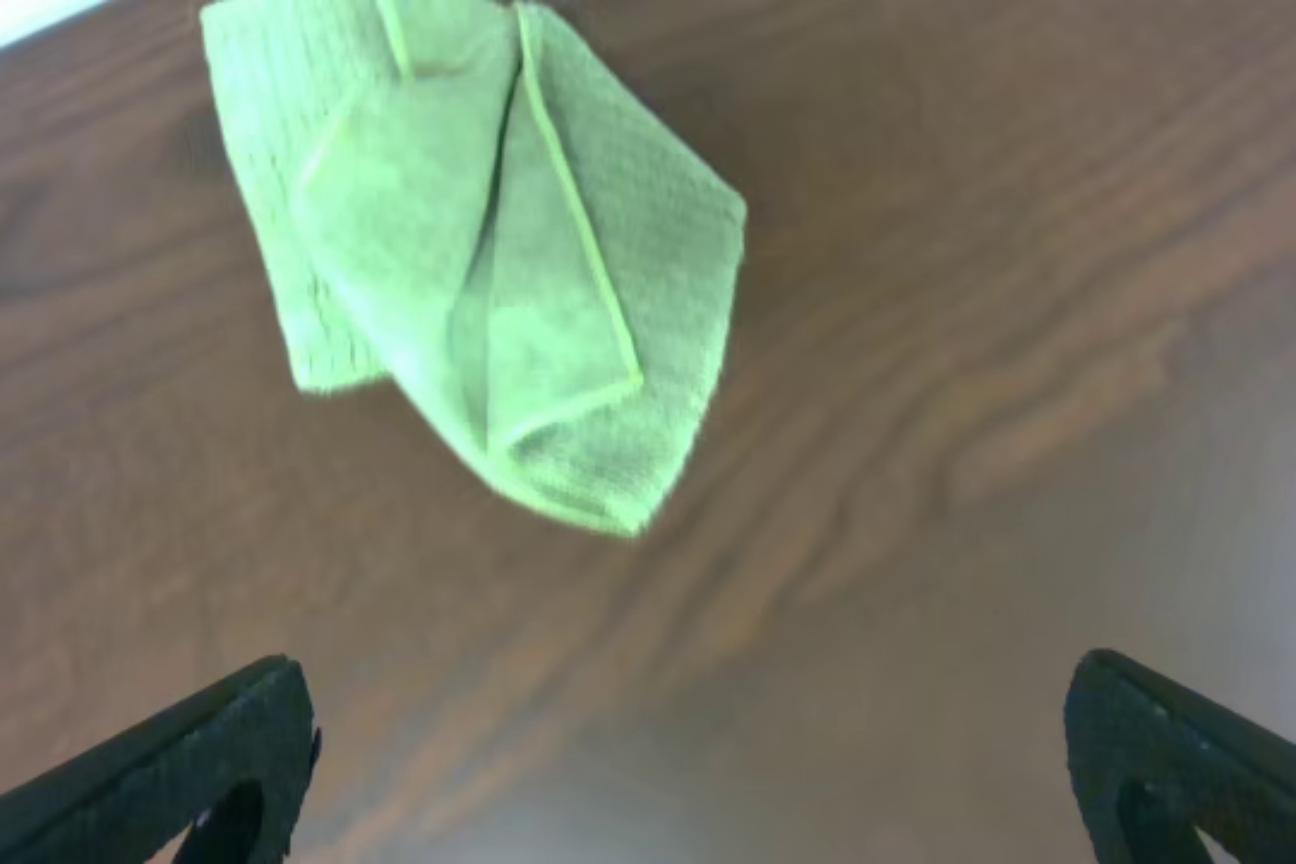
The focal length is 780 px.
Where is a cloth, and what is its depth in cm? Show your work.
Position in the image: (500, 229)
Endpoints: (214, 89), (720, 353)
Span in pixels = √((720 - 214)² + (353 - 89)²) = 571 px
Actual span ≈ 22.0 cm
Depth = focal length · actual span / span in pixels = 780 · 22.0 / 571 = 30.1 cm
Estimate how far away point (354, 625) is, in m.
0.27
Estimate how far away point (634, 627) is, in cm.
27.4
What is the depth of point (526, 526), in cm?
28.0
